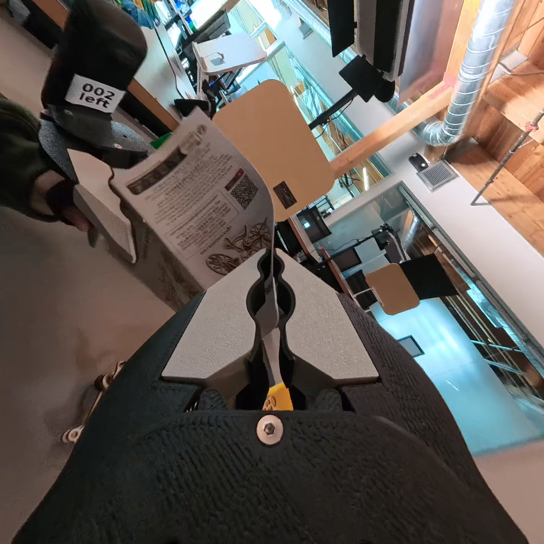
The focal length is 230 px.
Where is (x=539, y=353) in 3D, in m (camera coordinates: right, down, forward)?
(3.305, 1.007, 2.821)

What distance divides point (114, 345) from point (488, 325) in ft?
16.759

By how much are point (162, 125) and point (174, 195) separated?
0.632 meters

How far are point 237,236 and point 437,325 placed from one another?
4018 millimetres

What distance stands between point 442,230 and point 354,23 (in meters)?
3.619

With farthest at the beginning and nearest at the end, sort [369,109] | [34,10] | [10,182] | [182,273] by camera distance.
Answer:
[369,109] > [34,10] > [10,182] > [182,273]

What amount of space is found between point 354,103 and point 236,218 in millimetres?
5666

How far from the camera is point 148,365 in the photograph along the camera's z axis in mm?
68

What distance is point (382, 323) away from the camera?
3556 mm

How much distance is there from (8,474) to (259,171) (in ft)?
2.154

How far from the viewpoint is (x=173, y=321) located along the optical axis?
83 millimetres

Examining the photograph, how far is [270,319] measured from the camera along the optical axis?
0.498 ft

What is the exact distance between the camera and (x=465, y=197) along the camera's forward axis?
3373 mm

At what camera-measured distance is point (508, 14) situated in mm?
1542

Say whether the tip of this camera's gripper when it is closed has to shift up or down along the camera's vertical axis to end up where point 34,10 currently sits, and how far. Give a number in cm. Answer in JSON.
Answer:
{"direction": "up", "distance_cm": 45.2}

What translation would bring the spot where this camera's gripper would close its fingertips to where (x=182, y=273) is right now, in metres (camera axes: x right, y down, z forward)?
(-0.067, 0.015, 0.020)

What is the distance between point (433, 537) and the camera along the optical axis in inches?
1.46

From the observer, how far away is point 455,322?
3222 millimetres

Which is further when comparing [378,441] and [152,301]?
[152,301]

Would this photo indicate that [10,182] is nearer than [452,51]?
Yes

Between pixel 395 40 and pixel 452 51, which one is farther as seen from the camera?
pixel 452 51

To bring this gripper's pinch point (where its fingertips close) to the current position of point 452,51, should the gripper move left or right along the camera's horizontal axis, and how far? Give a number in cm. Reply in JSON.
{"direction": "right", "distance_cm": 179.5}

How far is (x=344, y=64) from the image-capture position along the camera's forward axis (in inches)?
182.41

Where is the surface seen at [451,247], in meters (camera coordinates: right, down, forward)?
(2.668, -0.359, 3.387)

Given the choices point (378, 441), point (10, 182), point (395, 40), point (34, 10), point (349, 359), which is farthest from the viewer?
point (395, 40)

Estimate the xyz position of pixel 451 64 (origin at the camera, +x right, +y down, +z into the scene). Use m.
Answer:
(1.854, -2.144, 2.361)

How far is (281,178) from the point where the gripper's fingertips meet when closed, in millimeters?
554
